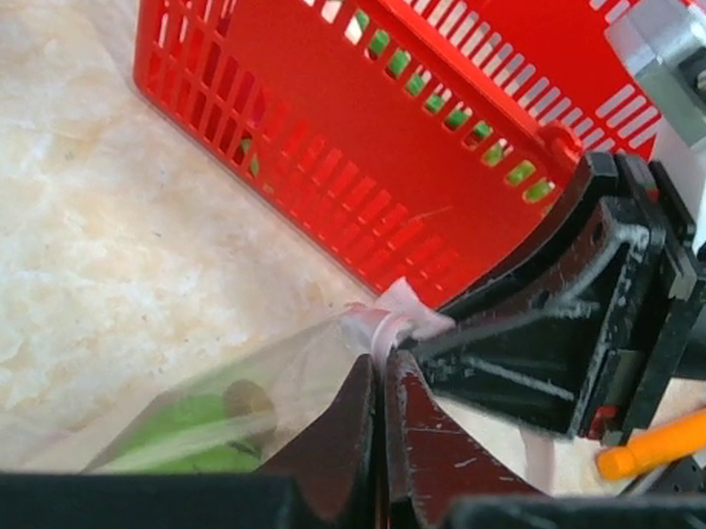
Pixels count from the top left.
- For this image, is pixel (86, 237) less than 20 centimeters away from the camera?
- No
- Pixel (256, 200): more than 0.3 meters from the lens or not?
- Yes
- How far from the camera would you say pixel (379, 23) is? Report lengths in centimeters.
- Roughly 35.9 centimeters
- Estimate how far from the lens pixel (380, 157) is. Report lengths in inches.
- Roughly 17.3 inches
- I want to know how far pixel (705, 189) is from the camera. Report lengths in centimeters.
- Roughly 20.1 centimeters
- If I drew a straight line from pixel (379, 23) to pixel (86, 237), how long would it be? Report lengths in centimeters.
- Roughly 24.8 centimeters
